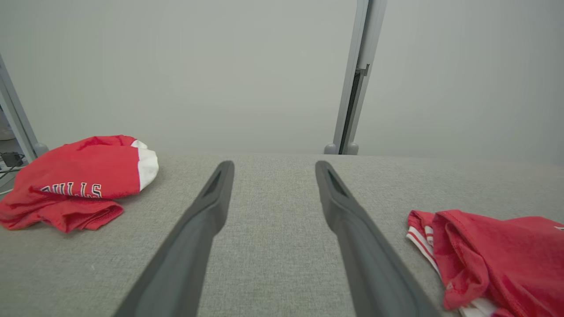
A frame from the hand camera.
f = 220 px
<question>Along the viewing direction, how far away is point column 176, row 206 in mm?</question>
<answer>About 268 mm</answer>
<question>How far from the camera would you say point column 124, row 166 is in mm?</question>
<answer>About 287 mm</answer>
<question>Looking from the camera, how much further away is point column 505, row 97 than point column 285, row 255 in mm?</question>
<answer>About 488 mm</answer>
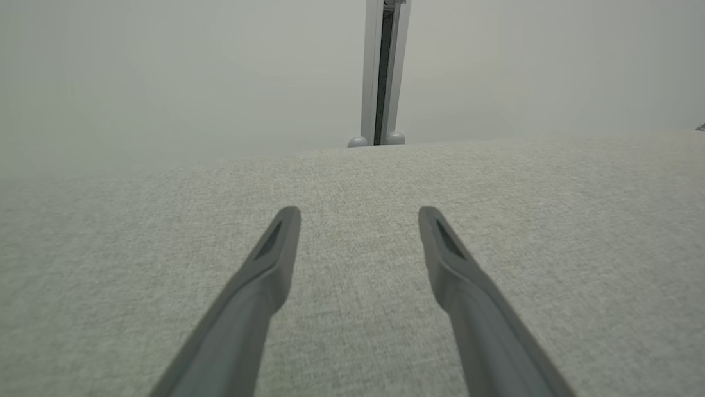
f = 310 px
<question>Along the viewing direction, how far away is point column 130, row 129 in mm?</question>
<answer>About 522 mm</answer>
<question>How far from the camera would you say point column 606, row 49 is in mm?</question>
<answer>About 644 mm</answer>
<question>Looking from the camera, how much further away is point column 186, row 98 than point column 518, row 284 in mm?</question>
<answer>About 389 mm</answer>
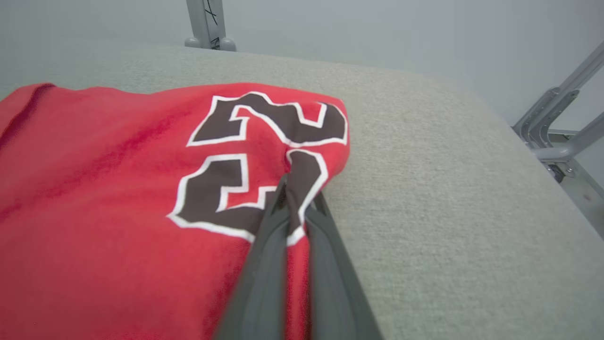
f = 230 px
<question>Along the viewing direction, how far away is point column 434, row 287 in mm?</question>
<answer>About 123 mm</answer>
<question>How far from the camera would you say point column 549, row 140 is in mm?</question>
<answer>About 751 mm</answer>
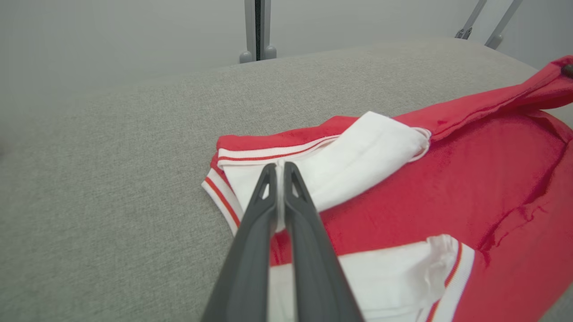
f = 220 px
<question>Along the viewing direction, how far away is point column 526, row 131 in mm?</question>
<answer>About 247 mm</answer>
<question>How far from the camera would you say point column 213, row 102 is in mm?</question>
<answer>About 260 mm</answer>
